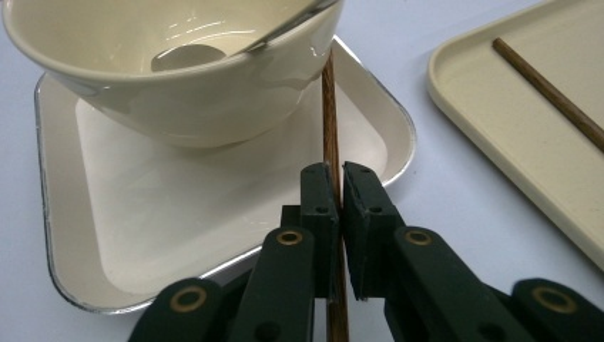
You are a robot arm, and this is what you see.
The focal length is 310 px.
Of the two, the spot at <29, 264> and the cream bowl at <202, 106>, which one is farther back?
The spot at <29, 264>
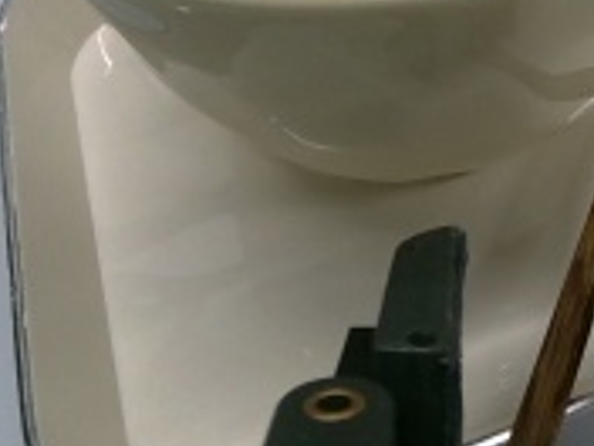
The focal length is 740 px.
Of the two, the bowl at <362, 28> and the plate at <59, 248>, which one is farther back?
The plate
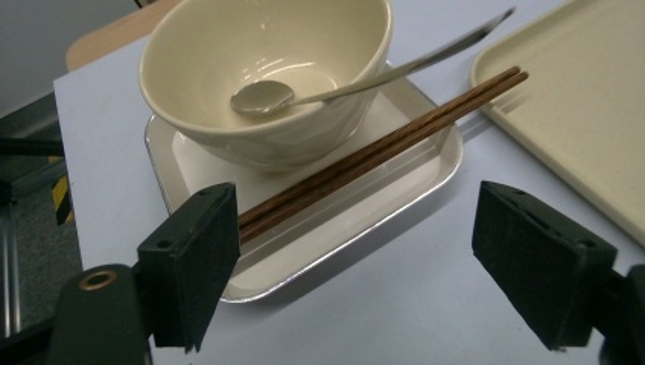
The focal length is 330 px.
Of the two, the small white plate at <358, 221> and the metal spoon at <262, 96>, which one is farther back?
The metal spoon
